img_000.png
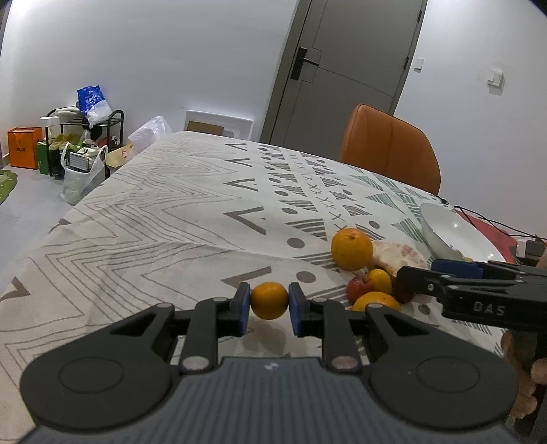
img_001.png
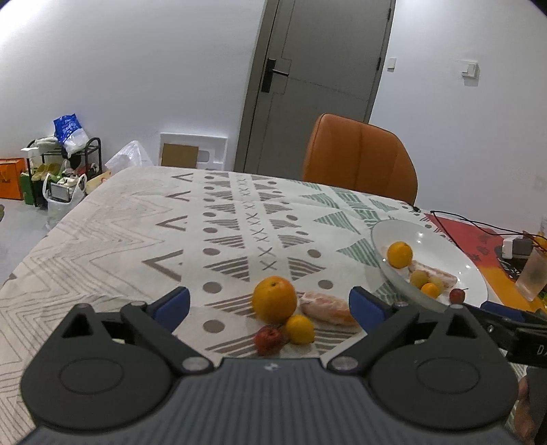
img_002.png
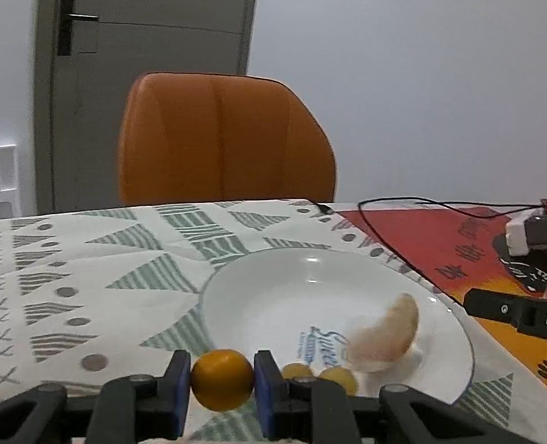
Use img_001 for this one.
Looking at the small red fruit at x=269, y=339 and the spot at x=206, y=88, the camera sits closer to the small red fruit at x=269, y=339.
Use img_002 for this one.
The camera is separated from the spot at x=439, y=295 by 15.6 in.
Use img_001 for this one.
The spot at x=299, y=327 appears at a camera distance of 7.9 in.
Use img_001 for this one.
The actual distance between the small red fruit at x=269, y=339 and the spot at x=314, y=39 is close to 69.2 in.
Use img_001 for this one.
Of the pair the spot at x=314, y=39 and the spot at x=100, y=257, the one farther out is the spot at x=314, y=39.
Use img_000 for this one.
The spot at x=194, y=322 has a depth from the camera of 3.2 in.
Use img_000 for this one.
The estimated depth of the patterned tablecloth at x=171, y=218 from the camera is 9.2 in.
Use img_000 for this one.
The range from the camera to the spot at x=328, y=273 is 9.2 in.
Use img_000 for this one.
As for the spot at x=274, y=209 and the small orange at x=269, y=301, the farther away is the spot at x=274, y=209.
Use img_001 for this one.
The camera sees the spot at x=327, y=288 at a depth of 10.9 in.
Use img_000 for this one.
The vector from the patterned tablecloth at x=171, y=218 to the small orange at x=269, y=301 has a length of 5.8 in.
